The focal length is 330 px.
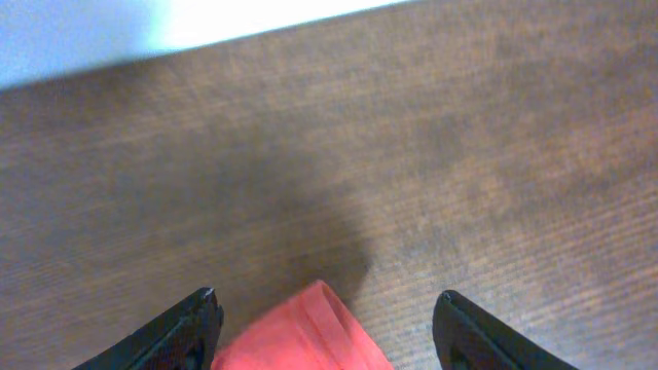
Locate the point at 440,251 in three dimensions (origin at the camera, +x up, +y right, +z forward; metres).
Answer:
(-0.025, 0.043, 0.126)

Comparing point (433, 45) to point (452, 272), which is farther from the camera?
point (433, 45)

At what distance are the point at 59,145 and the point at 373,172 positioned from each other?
0.124 m

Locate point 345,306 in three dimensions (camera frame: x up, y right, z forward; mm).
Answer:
(-44, 7, 120)

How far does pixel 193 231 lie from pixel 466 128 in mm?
115

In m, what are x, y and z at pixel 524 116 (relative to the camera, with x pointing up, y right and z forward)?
(0.028, 0.083, 0.139)

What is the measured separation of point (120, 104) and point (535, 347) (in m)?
0.155

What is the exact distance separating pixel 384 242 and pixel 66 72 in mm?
146

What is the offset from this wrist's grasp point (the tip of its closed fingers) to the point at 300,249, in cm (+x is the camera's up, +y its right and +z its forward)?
(1.1, -0.9, 3.0)

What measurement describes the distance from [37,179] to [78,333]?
60 millimetres

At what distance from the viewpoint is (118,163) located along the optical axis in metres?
0.129

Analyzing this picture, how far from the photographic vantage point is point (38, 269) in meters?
0.120

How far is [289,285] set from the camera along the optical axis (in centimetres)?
12.2

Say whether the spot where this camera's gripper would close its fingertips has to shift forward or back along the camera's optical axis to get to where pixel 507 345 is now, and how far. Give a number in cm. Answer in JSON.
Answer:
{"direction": "back", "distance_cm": 3.3}

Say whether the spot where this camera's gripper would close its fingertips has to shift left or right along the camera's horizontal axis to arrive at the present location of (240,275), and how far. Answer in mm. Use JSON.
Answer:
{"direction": "left", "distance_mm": 31}

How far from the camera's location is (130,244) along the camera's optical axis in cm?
12.3

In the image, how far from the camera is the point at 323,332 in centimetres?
11.6

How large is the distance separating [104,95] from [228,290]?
94 mm

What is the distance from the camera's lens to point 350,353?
114mm

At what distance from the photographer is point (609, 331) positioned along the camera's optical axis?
0.122m

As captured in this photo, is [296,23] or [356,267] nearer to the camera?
[356,267]

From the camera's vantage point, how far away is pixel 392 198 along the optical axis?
0.130m

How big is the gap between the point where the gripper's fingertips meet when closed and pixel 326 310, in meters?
0.025

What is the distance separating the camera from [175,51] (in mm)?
140
